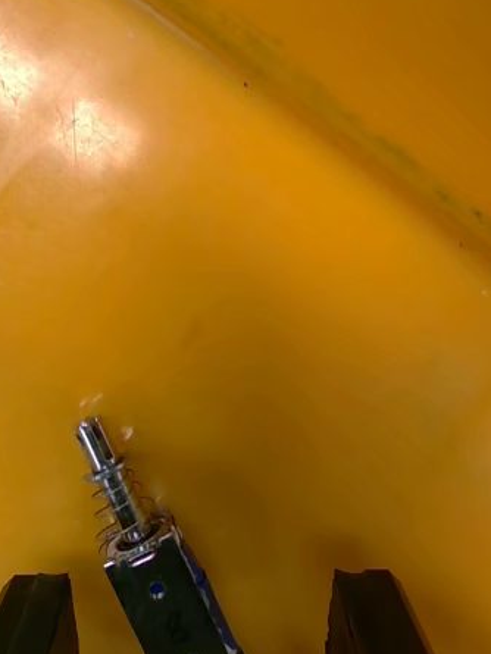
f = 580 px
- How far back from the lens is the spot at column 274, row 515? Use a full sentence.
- In camera coordinates, the spot at column 274, row 515 has a depth of 12.0 cm.
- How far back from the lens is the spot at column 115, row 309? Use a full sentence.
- In camera coordinates, the spot at column 115, row 309 has a depth of 10.9 cm.
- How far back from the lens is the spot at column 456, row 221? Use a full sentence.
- In camera coordinates, the spot at column 456, row 221 has a depth of 11.6 cm.
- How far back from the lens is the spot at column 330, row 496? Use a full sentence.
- In camera coordinates, the spot at column 330, row 496 has a depth of 12.2 cm.
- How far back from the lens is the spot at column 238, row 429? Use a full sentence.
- In camera coordinates, the spot at column 238, row 429 has a depth of 11.6 cm.
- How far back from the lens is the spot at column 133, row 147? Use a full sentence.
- In camera coordinates, the spot at column 133, row 147 has a depth of 10.5 cm.
